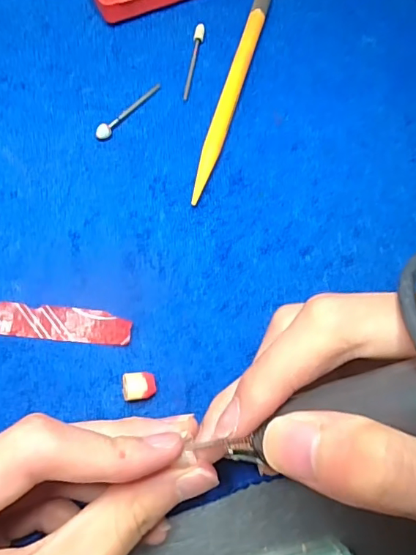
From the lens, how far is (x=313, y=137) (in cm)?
24.1

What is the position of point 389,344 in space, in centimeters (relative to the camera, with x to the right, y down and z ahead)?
(4.9, 1.8, 13.1)

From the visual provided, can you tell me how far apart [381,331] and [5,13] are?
0.836 feet

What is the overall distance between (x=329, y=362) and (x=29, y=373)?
0.129 m

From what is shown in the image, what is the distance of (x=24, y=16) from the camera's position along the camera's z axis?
261mm

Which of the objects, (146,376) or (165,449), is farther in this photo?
(146,376)

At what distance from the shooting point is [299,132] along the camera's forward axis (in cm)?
24.2

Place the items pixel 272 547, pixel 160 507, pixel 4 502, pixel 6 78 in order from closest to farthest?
pixel 4 502, pixel 160 507, pixel 272 547, pixel 6 78

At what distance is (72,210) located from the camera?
22.6 cm

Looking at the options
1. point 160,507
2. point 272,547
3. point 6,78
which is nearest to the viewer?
point 160,507

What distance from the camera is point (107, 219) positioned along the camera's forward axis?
8.85 inches

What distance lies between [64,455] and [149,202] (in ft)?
0.413

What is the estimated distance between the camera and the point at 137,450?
0.478 feet

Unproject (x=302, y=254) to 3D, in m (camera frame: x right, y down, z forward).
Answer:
(0.043, -0.010, 0.222)

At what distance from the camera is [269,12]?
0.263 metres

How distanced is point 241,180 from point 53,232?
3.58 inches

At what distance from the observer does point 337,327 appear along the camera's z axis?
0.135 meters

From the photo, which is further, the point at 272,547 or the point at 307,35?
the point at 307,35

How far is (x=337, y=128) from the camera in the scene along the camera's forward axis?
24.4 centimetres

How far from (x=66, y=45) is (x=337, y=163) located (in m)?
0.153

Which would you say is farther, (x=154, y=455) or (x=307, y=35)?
(x=307, y=35)

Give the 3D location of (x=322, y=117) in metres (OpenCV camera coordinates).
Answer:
(0.057, -0.080, 0.245)
